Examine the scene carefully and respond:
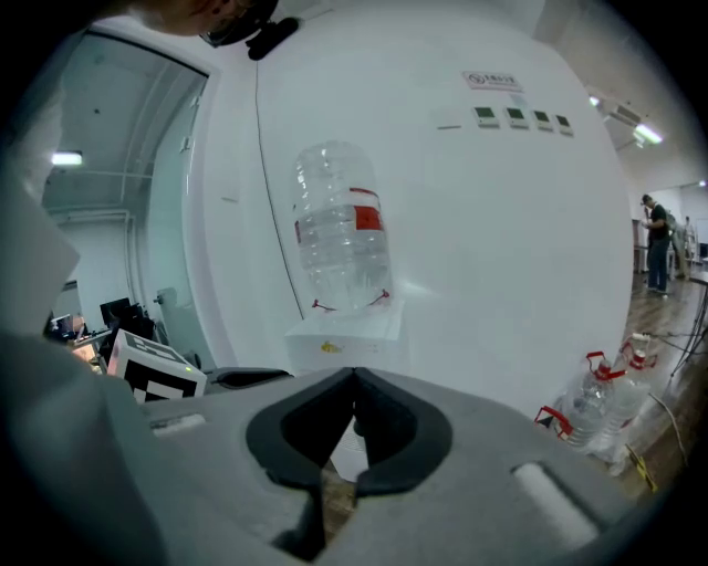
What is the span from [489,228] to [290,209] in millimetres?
762

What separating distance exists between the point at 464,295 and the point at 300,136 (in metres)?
0.936

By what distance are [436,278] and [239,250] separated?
2.961 ft

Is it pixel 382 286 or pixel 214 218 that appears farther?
pixel 214 218

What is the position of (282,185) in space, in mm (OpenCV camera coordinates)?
(-320, -433, 643)

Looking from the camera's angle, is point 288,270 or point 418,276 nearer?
point 418,276

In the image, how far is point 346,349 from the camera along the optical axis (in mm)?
361

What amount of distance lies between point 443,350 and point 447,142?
768 millimetres

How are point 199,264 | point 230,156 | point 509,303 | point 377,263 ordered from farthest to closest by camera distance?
point 230,156, point 199,264, point 509,303, point 377,263

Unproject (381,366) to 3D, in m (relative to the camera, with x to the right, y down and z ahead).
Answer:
(0.057, 0.184, 0.341)

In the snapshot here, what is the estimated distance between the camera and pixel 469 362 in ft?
1.781

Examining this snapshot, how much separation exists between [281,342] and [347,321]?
56.4 centimetres

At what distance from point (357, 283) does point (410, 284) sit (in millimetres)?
246

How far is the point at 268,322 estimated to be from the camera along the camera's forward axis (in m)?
0.801

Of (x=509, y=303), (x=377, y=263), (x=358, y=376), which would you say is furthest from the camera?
(x=509, y=303)

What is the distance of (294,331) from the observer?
0.432 m

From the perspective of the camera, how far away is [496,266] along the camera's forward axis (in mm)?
467

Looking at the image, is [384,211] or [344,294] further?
[384,211]

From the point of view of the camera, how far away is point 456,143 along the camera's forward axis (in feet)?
1.402

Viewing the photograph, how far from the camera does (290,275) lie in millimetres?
706

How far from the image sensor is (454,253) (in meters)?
0.509

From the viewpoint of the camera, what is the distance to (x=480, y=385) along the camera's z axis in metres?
0.537

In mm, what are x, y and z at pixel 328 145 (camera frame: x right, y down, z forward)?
(-70, -355, 356)
